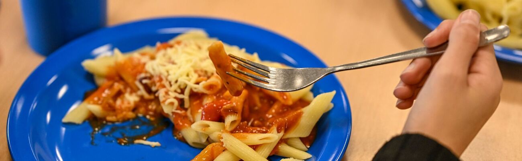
Quick one: the point at (67, 0) or the metal fork, which is farther out from the camera?

That's the point at (67, 0).

Quick one: the point at (321, 122) or the point at (351, 11), which is farther out from the camera?

That's the point at (351, 11).

how far is the metal fork seen at (316, 73) from the point at (479, 71) in real life

Just about 4.3 inches.

